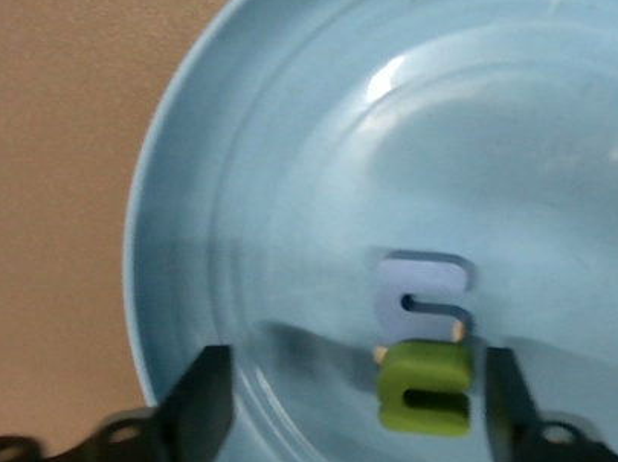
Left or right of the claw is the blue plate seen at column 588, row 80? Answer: Right.
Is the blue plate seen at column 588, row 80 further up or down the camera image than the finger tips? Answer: Up.
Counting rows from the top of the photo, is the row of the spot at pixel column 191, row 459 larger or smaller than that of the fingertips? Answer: Larger.
